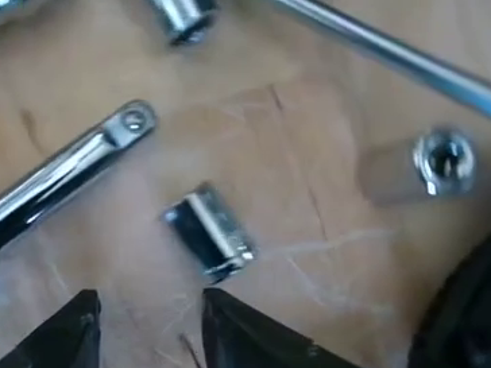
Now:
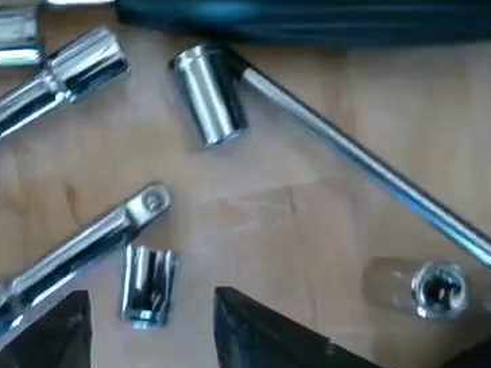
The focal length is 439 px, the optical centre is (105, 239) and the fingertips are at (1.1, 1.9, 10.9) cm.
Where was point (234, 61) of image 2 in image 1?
out of view
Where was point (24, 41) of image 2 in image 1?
out of view
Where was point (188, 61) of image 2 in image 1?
out of view
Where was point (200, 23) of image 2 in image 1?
out of view
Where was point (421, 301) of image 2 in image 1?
[428, 176]
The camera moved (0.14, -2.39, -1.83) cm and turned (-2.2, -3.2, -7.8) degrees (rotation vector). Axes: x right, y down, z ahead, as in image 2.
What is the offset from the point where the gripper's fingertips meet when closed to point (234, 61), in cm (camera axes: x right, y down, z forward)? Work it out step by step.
Match in image 1: out of view, so can't triangulate
Depth ≈ 12.5 cm
Right of the camera = (x - centre x) · depth / focal length = (234 - 105) · 12.5 / 439 = 3.7 cm
Down from the camera = (y - centre y) · depth / focal length = (61 - 239) · 12.5 / 439 = -5.1 cm
From the fingertips = (right, down, depth) - fingertips = (3.7, -5.1, 12.5) - (1.1, 1.9, 10.9) = (2.6, -7.0, 1.6) cm
Is that point where the fingertips would close? no
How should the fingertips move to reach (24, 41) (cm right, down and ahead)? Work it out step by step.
Match in image 1: out of view, so can't triangulate
Depth ≈ 11.8 cm
Right of the camera = (x - centre x) · depth / focal length = (24 - 105) · 11.8 / 439 = -2.2 cm
Down from the camera = (y - centre y) · depth / focal length = (41 - 239) · 11.8 / 439 = -5.3 cm
From the fingertips = (right, down, depth) - fingertips = (-2.2, -5.3, 11.8) - (1.1, 1.9, 10.9) = (-3.3, -7.2, 0.9) cm
Is that point where the fingertips would close? no
